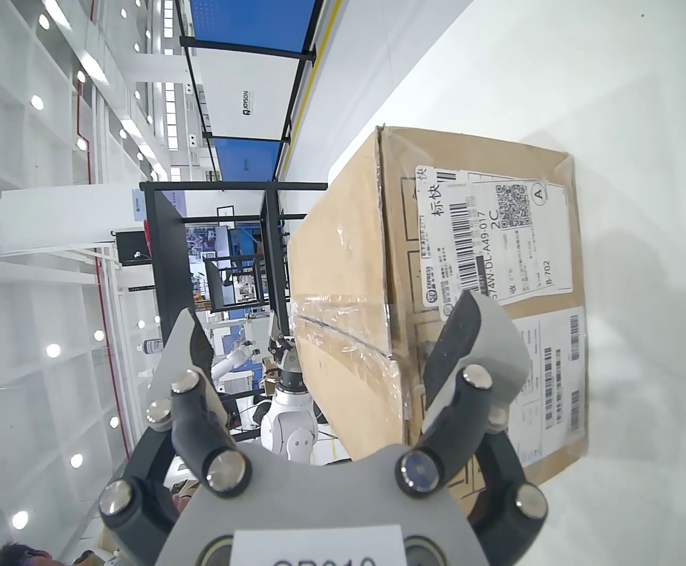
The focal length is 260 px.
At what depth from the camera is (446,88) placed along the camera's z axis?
0.910 ft

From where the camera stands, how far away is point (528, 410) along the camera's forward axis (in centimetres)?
16.4

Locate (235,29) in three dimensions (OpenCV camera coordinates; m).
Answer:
(-0.751, -1.901, 1.817)

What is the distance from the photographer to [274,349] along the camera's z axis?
473 millimetres

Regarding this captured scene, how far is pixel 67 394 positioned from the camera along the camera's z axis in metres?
3.80

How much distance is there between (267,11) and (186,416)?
265.0 centimetres

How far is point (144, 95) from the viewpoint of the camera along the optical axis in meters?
4.46

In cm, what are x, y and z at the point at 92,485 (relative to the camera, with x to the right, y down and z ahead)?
(-390.1, 328.0, 383.6)

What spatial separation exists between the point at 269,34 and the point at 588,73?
2610 millimetres

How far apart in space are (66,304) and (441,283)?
19.356ft

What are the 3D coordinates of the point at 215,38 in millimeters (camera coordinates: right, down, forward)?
(-914, -1858, 1845)

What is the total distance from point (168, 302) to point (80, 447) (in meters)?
5.37

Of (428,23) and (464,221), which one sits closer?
(464,221)

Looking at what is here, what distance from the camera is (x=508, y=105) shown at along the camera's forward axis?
0.22m

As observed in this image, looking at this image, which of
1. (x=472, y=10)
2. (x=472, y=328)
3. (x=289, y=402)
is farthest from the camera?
(x=289, y=402)

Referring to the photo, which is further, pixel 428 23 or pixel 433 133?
pixel 428 23

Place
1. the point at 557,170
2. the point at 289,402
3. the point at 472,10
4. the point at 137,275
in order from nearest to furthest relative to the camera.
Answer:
the point at 557,170
the point at 472,10
the point at 289,402
the point at 137,275

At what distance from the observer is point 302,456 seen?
0.46 metres

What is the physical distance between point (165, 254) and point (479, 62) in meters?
0.81

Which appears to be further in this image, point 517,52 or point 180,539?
point 517,52

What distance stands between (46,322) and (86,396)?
142.6 cm

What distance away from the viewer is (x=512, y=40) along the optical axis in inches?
7.88

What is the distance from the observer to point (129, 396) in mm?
4660
